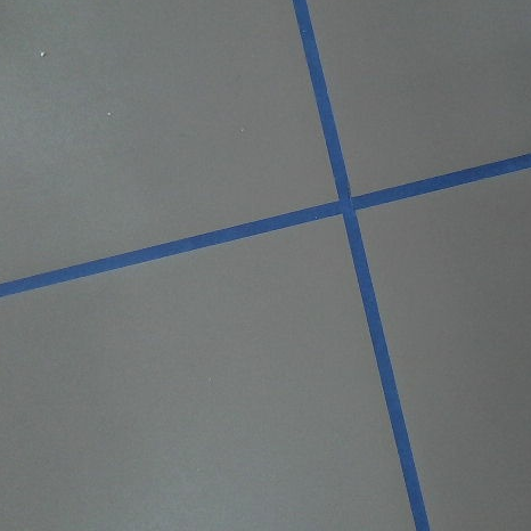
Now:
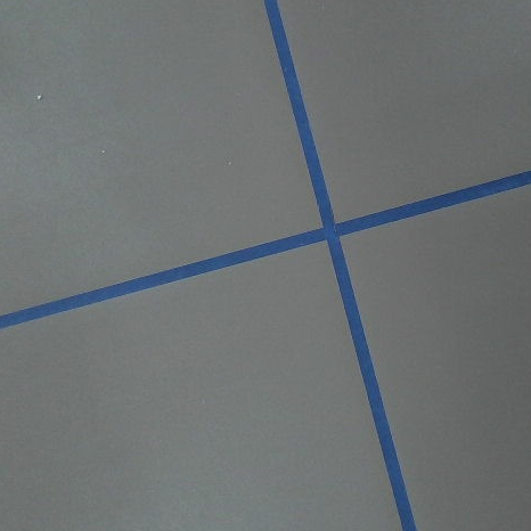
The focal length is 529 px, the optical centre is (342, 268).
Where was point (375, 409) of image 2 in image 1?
[387, 391]
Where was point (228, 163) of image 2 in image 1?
[240, 130]
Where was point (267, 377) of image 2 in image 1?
[276, 355]
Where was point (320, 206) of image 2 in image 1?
[336, 178]
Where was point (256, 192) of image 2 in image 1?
[270, 161]
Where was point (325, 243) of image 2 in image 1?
[340, 217]
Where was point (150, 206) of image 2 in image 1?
[158, 173]
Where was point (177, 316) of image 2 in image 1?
[183, 289]
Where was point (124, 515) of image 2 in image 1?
[126, 492]
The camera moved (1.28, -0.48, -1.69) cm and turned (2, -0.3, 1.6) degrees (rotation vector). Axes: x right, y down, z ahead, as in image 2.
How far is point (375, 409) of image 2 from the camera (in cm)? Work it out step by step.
In image 1: (387, 391)
Lens distortion: small
Without the rotation = (387, 391) rotated by (-2, 0.3, -1.6) degrees = (394, 409)
Parallax in x = 394 − 375 = 19 px
Pixels from centre = 394 − 342 = 52 px
Depth = (focal length × move right − pixels from centre × move ahead) / parallax = (529 × 1.28 − 52 × (-1.69)) / 19 = (677.12 − (-87.88)) / 19 = 765 / 19 = 40.3 cm
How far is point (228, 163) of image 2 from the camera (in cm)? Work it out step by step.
In image 1: (240, 130)
Lens distortion: small
Without the rotation = (240, 130) rotated by (-2, 0.3, -1.6) degrees = (240, 153)
Parallax in x = 240 − 228 = 12 px
Pixels from centre = 240 − 342 = -102 px
Depth = (focal length × move right − pixels from centre × move ahead) / parallax = (529 × 1.28 − (-102) × (-1.69)) / 12 = (677.12 − 172.38) / 12 = 504.74 / 12 = 42.1 cm
